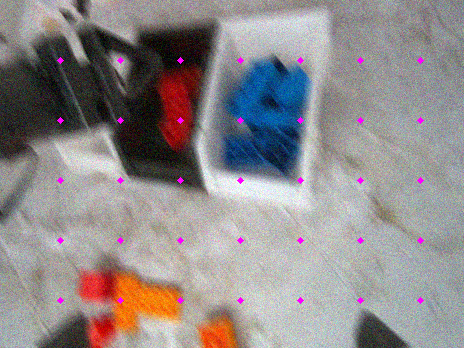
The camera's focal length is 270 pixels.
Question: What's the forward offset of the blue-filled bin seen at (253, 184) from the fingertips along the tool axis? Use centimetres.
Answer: Still 19.9 cm.

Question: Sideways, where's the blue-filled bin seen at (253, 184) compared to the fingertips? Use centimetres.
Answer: My estimate is 3.6 cm right.

